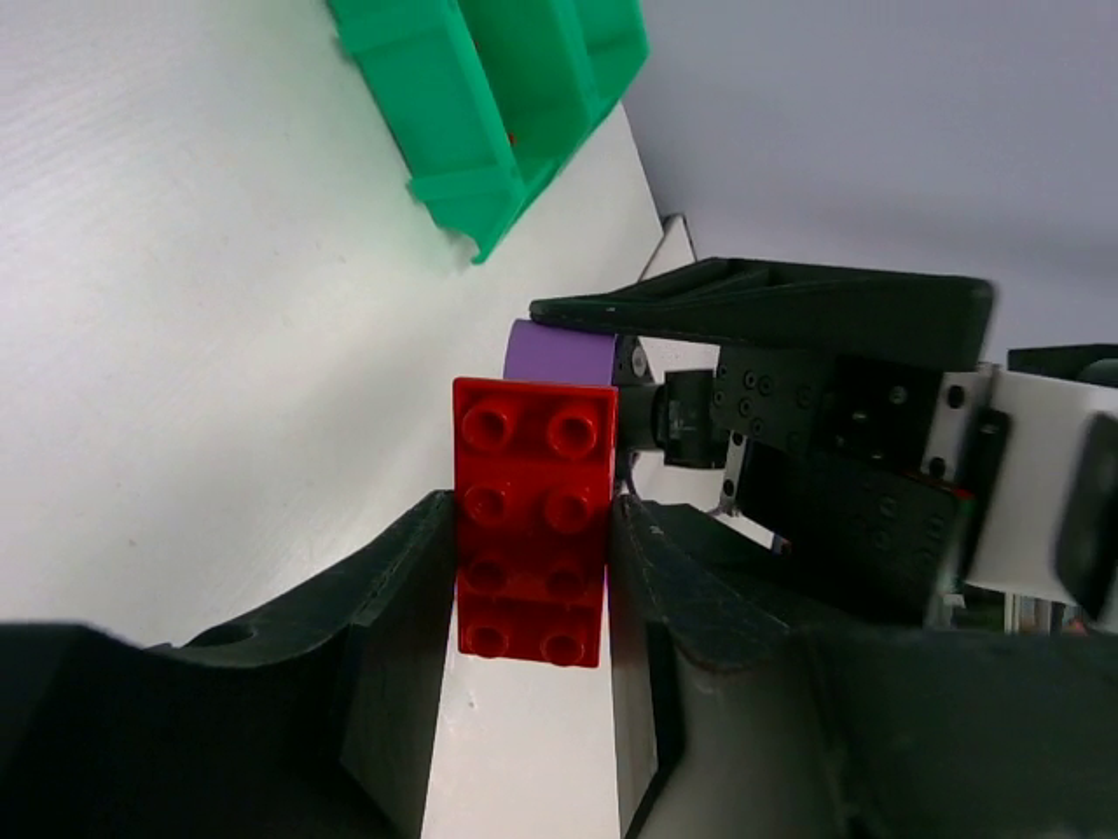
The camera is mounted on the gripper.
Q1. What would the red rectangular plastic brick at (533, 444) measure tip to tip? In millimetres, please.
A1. 56 mm.

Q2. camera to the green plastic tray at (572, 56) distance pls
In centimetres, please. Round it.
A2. 43 cm.

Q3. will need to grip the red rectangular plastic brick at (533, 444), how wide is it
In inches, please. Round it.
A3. 1 in.

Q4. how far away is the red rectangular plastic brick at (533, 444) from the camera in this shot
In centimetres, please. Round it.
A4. 13 cm.

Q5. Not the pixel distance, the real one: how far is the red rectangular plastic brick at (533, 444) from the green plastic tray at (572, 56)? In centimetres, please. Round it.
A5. 39 cm.

